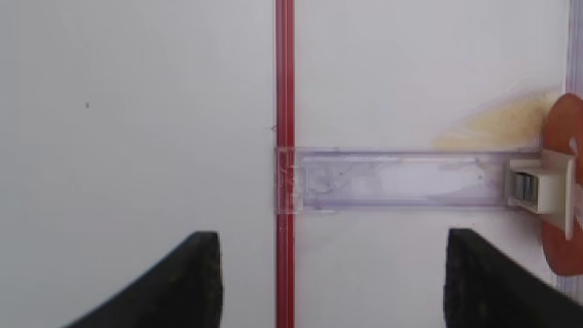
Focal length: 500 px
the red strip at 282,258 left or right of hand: left
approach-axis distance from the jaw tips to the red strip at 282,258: 6.0 in
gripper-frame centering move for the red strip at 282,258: left: 1.1 in, down: 3.9 in
